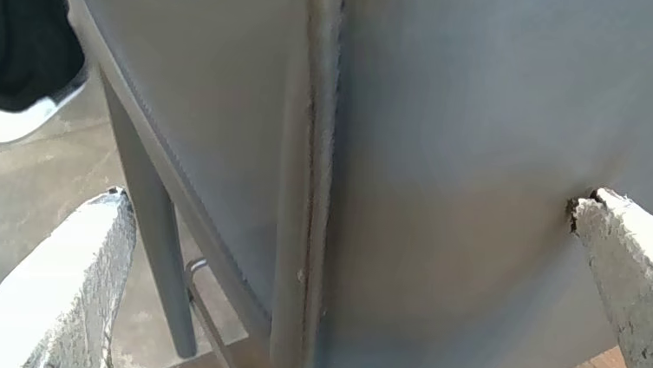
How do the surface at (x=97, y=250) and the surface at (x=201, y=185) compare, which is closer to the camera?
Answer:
surface at (x=97, y=250)
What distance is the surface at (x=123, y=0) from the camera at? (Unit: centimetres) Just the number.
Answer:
39.6
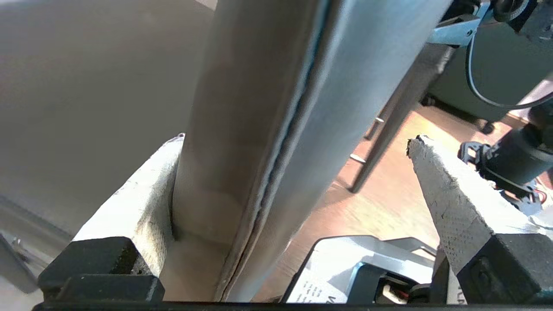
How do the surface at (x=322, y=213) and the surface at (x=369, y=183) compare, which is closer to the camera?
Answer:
surface at (x=322, y=213)
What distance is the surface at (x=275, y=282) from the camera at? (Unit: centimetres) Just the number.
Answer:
77.7
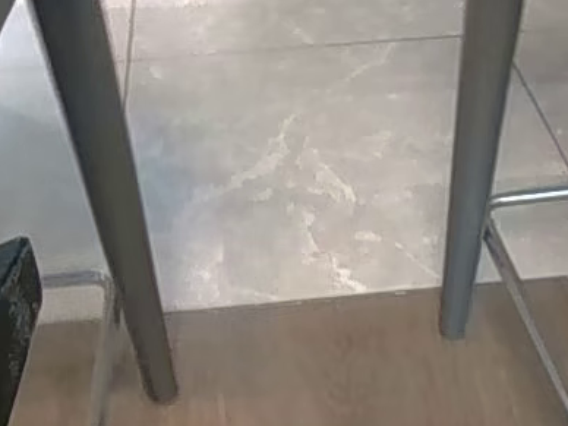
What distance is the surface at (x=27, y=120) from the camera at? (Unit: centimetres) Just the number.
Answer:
138.6
